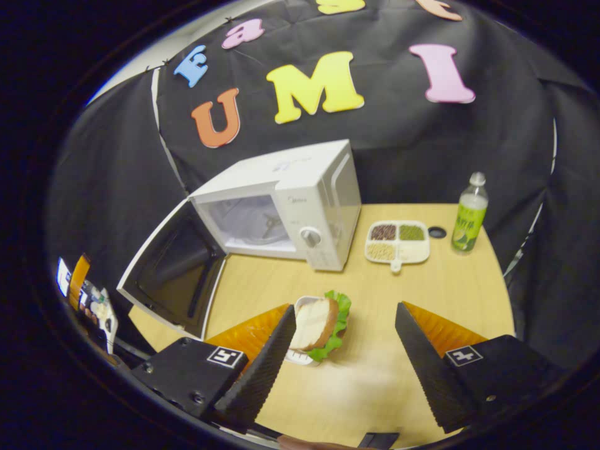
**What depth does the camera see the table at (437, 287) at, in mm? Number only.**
306

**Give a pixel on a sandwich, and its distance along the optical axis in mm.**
(318, 322), 245 millimetres

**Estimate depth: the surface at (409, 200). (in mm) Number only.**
639

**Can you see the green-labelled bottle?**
yes

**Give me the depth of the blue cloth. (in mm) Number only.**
not visible

